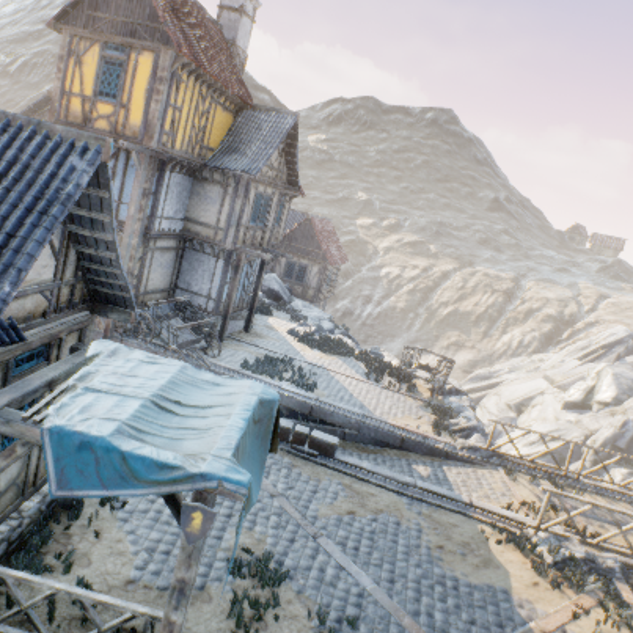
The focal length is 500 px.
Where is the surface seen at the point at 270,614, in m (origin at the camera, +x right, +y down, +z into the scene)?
(-0.73, 4.68, 8.13)

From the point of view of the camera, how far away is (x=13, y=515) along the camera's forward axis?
8.01 meters

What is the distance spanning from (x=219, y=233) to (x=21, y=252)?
14.7 m

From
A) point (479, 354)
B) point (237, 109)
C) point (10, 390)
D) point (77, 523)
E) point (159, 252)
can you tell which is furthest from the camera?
point (479, 354)

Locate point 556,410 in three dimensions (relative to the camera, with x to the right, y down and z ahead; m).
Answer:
(19.42, 7.55, 41.81)

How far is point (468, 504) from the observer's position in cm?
1314

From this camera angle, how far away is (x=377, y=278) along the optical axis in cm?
7006

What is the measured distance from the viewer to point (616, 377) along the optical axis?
40069 mm

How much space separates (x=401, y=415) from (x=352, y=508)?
7182mm

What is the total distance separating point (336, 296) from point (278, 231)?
37.2 m

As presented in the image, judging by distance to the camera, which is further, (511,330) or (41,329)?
(511,330)

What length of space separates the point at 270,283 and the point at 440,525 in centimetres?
2230

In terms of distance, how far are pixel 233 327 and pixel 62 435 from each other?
1751 cm

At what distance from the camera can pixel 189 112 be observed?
1719cm

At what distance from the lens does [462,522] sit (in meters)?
12.5

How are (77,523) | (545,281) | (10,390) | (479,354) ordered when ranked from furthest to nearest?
(545,281), (479,354), (77,523), (10,390)

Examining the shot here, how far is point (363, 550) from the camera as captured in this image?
34.0ft

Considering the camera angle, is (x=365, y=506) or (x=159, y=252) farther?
(x=159, y=252)

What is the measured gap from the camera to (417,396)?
2100 cm

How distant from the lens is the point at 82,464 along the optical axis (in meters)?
5.79

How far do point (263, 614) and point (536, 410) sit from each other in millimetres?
40227

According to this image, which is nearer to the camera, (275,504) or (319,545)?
(319,545)

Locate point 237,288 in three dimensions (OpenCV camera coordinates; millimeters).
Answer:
(-3559, -1305, 22442)
